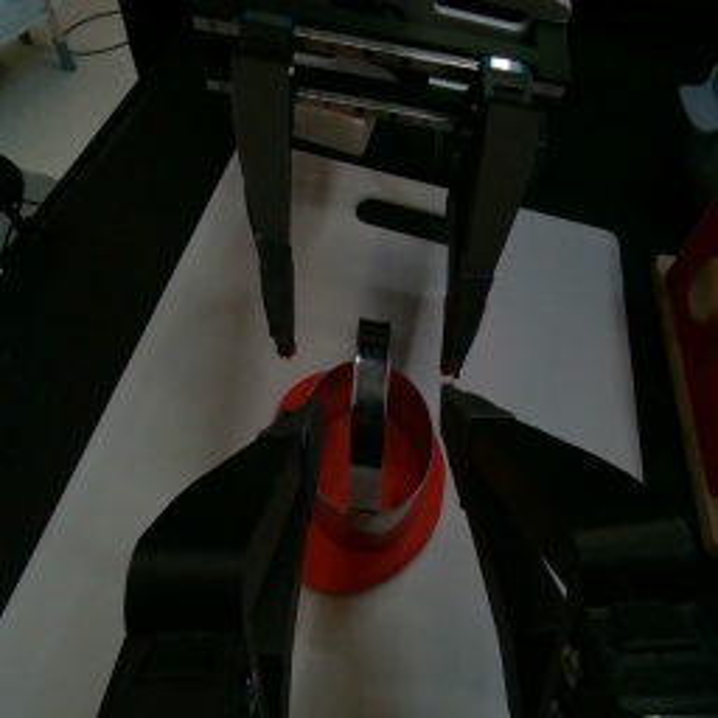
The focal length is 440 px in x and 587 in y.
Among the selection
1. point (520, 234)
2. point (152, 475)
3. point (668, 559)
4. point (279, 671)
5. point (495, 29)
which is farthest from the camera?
point (520, 234)

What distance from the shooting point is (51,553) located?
0.671ft

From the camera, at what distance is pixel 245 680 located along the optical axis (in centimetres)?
6.8

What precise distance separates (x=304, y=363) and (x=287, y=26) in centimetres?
13.8

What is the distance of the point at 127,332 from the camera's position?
261 mm

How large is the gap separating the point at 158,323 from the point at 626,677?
10.32 inches

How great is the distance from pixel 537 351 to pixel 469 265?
12.2cm

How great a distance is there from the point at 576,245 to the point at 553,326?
0.209 feet

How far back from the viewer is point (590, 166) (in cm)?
35.1

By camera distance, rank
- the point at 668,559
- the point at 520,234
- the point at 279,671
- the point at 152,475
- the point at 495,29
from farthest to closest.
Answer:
the point at 520,234 > the point at 152,475 > the point at 495,29 > the point at 279,671 > the point at 668,559

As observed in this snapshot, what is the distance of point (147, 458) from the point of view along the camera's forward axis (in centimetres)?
22.7

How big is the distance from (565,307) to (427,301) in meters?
0.089

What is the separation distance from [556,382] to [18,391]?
1.000ft

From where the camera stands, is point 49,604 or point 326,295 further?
point 326,295

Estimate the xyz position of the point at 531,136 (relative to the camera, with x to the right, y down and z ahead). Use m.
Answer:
(0.060, -0.058, 0.152)

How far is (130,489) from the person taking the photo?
21.9 cm

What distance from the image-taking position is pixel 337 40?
0.150 metres

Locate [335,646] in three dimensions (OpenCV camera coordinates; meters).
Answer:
(-0.010, 0.095, 0.193)

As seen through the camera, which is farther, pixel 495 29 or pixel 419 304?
pixel 419 304

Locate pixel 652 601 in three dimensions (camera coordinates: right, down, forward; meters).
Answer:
(0.048, 0.030, 0.071)

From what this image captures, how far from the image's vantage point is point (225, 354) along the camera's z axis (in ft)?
0.842

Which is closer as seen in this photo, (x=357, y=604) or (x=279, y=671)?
(x=279, y=671)

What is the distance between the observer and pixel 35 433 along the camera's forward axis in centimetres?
23.0
